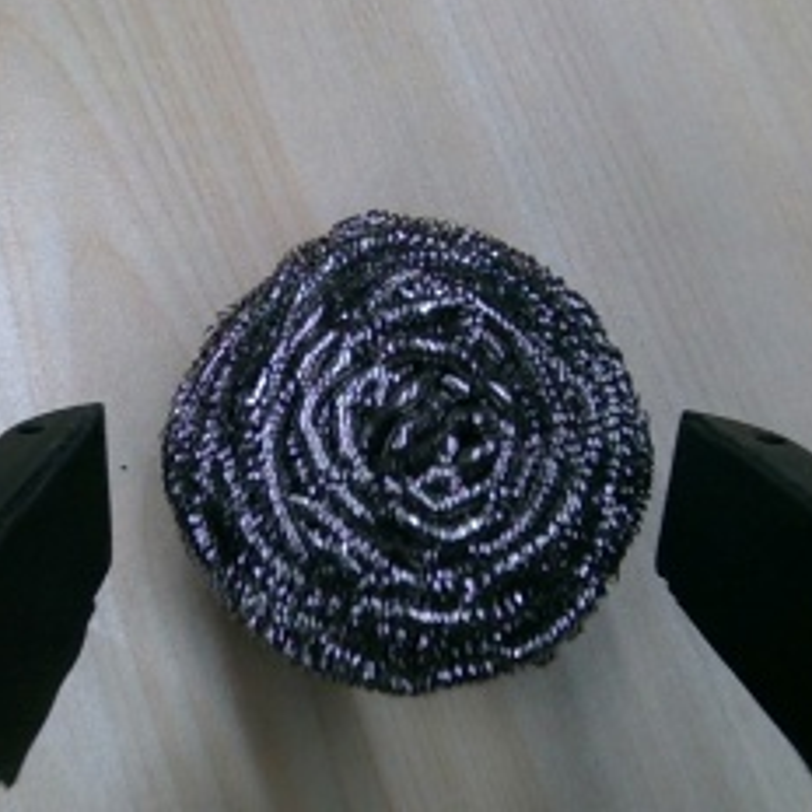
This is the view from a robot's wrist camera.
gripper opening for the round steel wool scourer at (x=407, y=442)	5.8 cm
